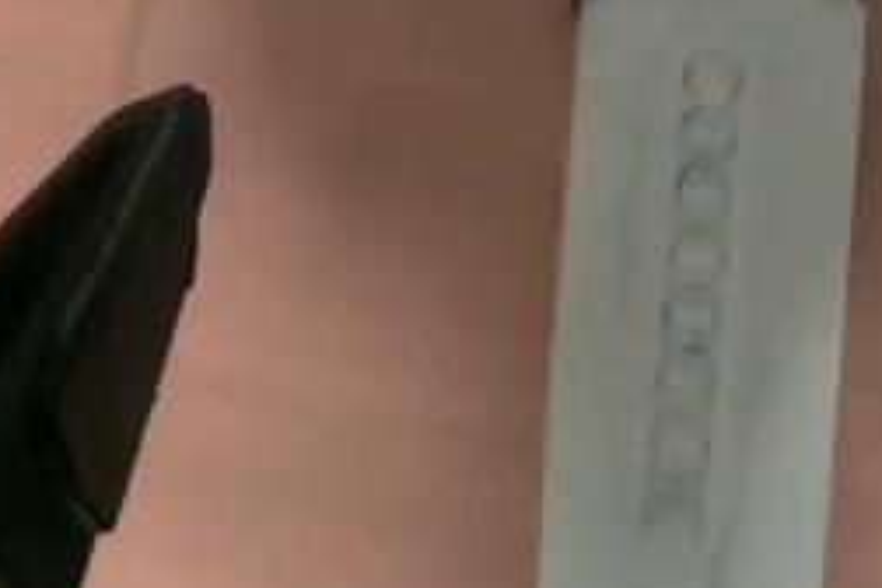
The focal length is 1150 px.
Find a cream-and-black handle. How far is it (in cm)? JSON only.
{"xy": [715, 323], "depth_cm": 17.5}
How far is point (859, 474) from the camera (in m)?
0.19
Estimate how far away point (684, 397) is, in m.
0.17
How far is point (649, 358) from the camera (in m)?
0.17
